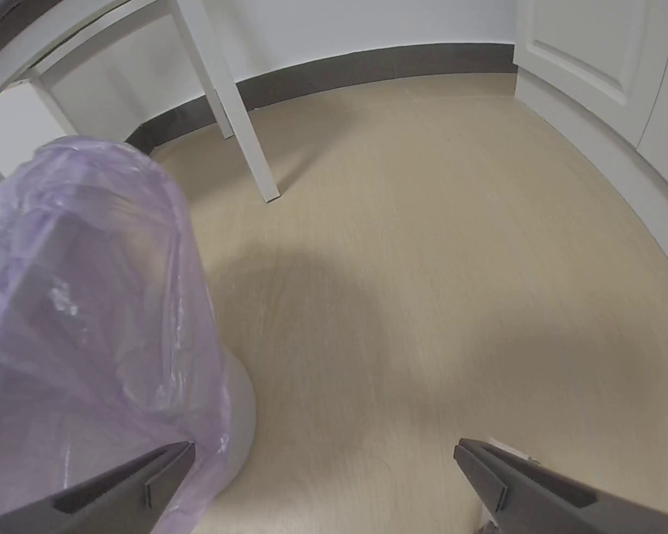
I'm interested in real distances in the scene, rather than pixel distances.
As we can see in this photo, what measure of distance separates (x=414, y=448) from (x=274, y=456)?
0.127 m

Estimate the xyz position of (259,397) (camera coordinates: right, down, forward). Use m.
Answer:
(-0.075, 0.130, 0.256)

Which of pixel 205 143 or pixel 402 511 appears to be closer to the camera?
pixel 402 511

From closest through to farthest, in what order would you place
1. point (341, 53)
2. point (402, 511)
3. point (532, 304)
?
point (402, 511) < point (532, 304) < point (341, 53)

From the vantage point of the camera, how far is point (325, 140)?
1.839ft

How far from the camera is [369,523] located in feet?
0.553

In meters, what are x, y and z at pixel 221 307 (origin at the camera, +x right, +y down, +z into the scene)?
(-0.143, 0.050, 0.339)

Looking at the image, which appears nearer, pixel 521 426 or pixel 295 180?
pixel 521 426

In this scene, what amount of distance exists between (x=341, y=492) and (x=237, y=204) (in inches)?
17.67

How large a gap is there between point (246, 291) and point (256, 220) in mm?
137

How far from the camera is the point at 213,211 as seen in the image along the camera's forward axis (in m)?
0.478

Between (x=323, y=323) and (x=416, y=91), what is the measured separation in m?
0.677

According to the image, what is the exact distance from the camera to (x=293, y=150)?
0.560 metres

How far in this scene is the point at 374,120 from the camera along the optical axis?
1.922 feet

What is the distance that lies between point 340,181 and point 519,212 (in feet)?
0.895

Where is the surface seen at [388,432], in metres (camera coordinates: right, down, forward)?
(0.050, 0.143, 0.216)

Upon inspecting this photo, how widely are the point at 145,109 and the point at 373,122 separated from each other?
706 mm

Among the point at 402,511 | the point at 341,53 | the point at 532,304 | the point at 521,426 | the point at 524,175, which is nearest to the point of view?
the point at 402,511

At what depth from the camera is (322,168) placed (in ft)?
1.616

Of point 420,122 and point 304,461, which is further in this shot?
point 420,122

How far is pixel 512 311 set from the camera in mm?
266

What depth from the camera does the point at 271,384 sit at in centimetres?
26.3

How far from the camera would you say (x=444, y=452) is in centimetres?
19.6
